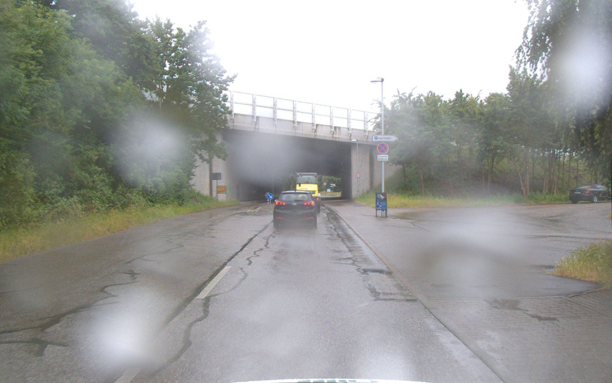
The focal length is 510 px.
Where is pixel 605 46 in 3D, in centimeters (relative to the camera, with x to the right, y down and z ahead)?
(512, -234, 894)

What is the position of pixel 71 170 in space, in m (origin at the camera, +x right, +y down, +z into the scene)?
(-9.09, -0.63, 19.50)

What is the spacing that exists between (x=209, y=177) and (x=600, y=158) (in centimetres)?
4616

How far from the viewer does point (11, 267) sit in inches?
388

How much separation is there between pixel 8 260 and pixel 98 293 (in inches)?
199

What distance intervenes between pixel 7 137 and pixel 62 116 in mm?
2256

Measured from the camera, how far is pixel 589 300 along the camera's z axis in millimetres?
6962

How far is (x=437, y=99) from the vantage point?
55.0 m

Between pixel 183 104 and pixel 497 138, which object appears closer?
pixel 497 138

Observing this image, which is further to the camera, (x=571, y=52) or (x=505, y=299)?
(x=571, y=52)

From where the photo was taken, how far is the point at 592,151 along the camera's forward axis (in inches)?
400

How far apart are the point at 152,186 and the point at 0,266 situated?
64.2ft

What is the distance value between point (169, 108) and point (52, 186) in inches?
971

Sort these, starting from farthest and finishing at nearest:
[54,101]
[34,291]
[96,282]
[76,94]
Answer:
[76,94] → [54,101] → [96,282] → [34,291]

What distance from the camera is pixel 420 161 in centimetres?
4740

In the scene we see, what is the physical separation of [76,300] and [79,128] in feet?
58.6

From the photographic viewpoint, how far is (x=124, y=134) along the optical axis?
22144mm

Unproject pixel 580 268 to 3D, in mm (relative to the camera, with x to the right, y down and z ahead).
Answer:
(4850, 1363, 9246)

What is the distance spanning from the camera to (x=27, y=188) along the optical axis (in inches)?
618

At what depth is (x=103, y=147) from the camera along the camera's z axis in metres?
21.3

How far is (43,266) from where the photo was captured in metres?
9.91

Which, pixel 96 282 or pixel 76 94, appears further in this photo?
pixel 76 94

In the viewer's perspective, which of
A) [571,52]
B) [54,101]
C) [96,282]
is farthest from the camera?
[54,101]
